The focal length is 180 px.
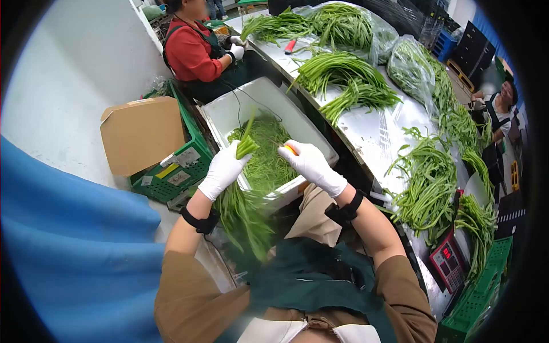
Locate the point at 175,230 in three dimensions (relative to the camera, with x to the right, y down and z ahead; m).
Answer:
(-0.207, 0.142, 0.351)

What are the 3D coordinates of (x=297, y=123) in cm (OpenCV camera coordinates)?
(16.8, -23.6, 88.1)

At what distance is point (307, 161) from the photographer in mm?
371

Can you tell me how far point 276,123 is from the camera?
3.814ft

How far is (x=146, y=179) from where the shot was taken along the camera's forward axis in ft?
2.13

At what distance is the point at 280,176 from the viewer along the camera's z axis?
1023 mm

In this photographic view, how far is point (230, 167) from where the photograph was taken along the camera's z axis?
0.39m

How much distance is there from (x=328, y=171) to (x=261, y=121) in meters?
0.92

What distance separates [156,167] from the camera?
649 millimetres

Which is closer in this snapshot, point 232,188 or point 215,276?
point 232,188

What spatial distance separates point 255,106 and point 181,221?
94.3 cm

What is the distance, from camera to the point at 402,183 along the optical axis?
454 mm

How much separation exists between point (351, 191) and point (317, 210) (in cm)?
20.9

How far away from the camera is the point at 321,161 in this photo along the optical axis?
0.38 meters

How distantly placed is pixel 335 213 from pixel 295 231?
0.640 ft

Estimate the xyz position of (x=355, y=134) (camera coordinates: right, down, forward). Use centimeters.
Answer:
(31.2, -11.9, 54.3)

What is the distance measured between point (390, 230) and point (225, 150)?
42.1 cm

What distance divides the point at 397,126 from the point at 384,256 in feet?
1.69

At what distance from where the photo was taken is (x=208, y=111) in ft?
2.99
